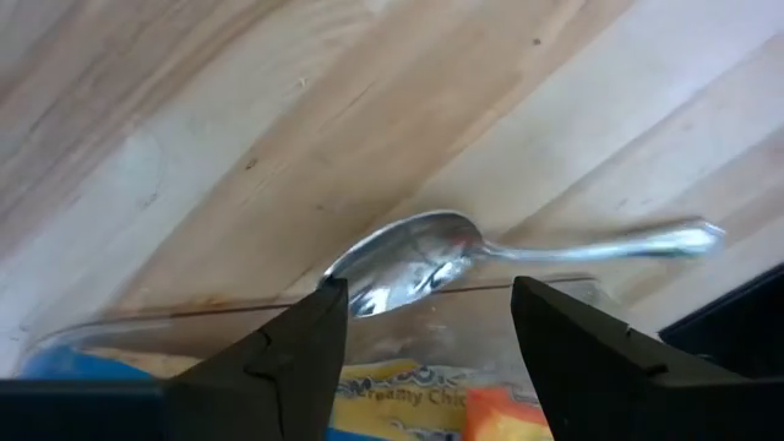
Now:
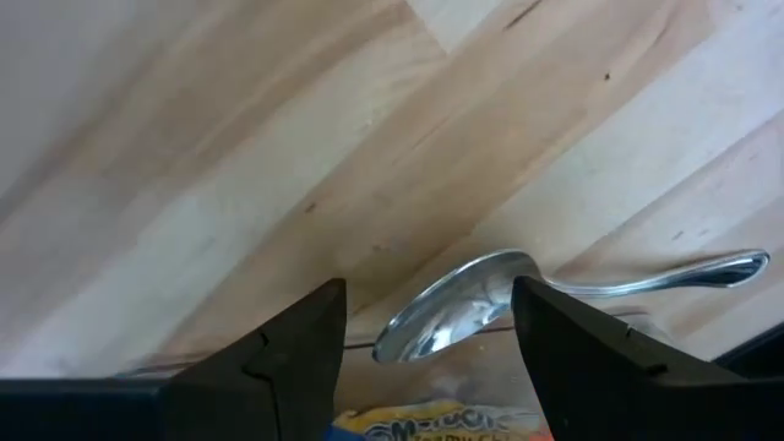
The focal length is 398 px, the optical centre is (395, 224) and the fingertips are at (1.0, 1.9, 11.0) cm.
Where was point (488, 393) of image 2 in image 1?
[442, 353]
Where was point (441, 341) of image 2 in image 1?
[379, 301]
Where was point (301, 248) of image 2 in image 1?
[244, 205]
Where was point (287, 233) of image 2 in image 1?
[228, 190]
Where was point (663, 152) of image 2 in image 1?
[600, 120]
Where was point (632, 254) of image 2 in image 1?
[578, 220]
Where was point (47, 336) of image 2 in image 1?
out of view
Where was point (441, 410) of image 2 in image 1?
[396, 369]
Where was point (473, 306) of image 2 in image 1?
[410, 267]
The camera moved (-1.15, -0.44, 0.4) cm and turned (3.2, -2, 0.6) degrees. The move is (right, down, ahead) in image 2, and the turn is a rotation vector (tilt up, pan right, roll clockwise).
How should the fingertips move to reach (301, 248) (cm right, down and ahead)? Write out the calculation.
In image 1: (244, 205)
Lens distortion: small
Corrected for the turn = (244, 205) rotated by (-3.2, 2, -0.6) degrees = (260, 229)
Parallax in x = 260 − 301 = -41 px
Pixels from centre = 260 − 395 = -135 px
Depth = (focal length × move right − pixels from centre × move ahead) / parallax = (398 × (-1.15) − (-135) × 0.4) / (-41) = (-457.7 − (-54)) / (-41) = -403.7 / (-41) = 9.8 cm
Right of the camera = (x − centre x) × depth / focal length = (301 − 395) × 9.8 / 398 = -2.3 cm
Down from the camera = (y − centre y) × depth / focal length = (248 − 224) × 9.8 / 398 = 0.6 cm
Offset = (right, down, depth) − fingertips = (-2.3, 0.6, 9.8) − (1.0, 1.9, 11.0) = (-3.3, -1.3, -1.2) cm
Would the fingertips close on that exact spot? maybe
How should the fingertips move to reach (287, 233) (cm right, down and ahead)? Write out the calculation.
In image 1: (228, 190)
Lens distortion: small
Corrected for the turn = (228, 190) rotated by (-3.2, 2, -0.6) degrees = (244, 214)
Parallax in x = 244 − 287 = -43 px
Pixels from centre = 244 − 395 = -151 px
Depth = (focal length × move right − pixels from centre × move ahead) / parallax = (398 × (-1.15) − (-151) × 0.4) / (-43) = (-457.7 − (-60.4)) / (-43) = -397.3 / (-43) = 9.2 cm
Right of the camera = (x − centre x) × depth / focal length = (287 − 395) × 9.2 / 398 = -2.5 cm
Down from the camera = (y − centre y) × depth / focal length = (233 − 224) × 9.2 / 398 = 0.2 cm
Offset = (right, down, depth) − fingertips = (-2.5, 0.2, 9.2) − (1.0, 1.9, 11.0) = (-3.5, -1.7, -1.8) cm
Would the fingertips close on that exact spot? no
